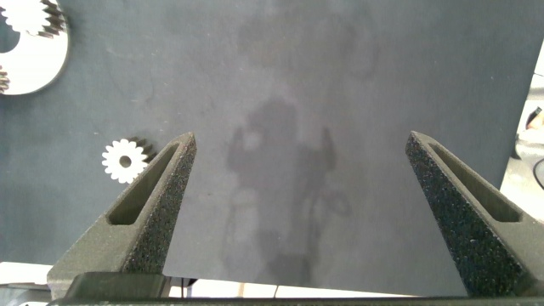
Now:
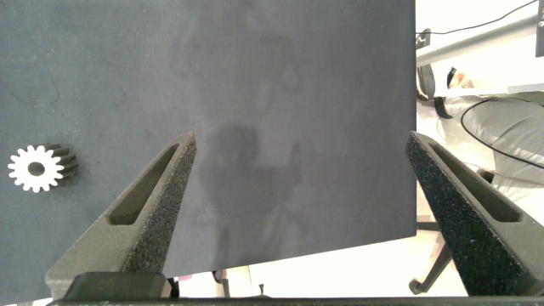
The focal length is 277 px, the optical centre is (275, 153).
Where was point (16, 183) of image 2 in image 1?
[106, 171]
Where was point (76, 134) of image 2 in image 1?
[162, 133]
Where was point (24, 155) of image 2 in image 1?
[117, 147]
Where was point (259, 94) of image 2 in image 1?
[341, 126]
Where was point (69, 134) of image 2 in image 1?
[155, 131]
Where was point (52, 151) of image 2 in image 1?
[140, 148]
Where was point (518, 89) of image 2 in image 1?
out of view
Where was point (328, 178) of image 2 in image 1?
[390, 223]
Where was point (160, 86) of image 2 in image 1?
[247, 101]
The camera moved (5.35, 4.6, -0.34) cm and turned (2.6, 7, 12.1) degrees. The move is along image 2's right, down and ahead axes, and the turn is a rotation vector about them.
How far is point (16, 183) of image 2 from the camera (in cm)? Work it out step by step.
In image 1: (106, 171)
Lens distortion: small
Corrected for the turn = (106, 171) rotated by (-2.6, -7, -12.1) degrees = (64, 228)
Parallax in x = 64 - 16 = 48 px
Pixels from centre = 64 - 275 = -211 px
Depth = (focal length * move right - pixels from centre * move ahead) / parallax = (277 * 5.35 - (-211) * (-0.34)) / 48 = (1481.95 - 71.74) / 48 = 1410.21 / 48 = 29.4 cm
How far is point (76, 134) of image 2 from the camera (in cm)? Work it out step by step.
In image 1: (162, 133)
Lens distortion: small
Corrected for the turn = (162, 133) rotated by (-2.6, -7, -12.1) degrees = (120, 174)
Parallax in x = 120 - 76 = 44 px
Pixels from centre = 120 - 275 = -155 px
Depth = (focal length * move right - pixels from centre * move ahead) / parallax = (277 * 5.35 - (-155) * (-0.34)) / 44 = (1481.95 - 52.7) / 44 = 1429.25 / 44 = 32.5 cm
